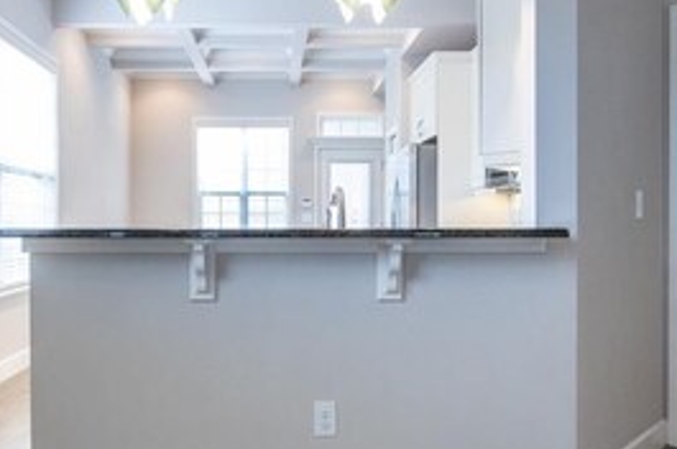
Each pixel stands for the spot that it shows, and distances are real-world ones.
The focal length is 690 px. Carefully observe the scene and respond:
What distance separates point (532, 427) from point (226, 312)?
3.81 feet

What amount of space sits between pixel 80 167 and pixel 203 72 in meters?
1.98

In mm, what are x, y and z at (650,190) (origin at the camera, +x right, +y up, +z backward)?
(1341, 150, -3206)

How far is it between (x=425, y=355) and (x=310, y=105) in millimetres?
6308

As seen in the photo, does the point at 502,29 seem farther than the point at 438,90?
No

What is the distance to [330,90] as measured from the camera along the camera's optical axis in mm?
8477

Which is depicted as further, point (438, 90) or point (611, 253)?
point (438, 90)

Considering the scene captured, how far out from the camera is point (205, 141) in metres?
8.35

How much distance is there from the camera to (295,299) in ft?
8.07

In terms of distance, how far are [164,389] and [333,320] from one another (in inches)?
25.6

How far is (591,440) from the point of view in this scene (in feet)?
8.81

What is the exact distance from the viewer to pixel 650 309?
3.20 m

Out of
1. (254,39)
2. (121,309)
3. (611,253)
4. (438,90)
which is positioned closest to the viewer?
(121,309)

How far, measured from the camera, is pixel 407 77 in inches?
264

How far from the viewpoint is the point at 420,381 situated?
250cm

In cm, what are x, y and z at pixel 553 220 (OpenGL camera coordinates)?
(75, 1, -257)

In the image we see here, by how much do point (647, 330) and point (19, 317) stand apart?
3.93m

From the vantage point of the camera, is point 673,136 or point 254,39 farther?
point 254,39

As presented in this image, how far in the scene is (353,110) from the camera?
8493 mm

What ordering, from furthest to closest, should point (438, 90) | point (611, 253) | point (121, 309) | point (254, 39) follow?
1. point (254, 39)
2. point (438, 90)
3. point (611, 253)
4. point (121, 309)

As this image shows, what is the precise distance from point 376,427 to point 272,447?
15.0 inches

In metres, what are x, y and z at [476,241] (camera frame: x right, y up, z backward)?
(0.45, -0.06, -2.43)

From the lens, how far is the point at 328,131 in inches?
334
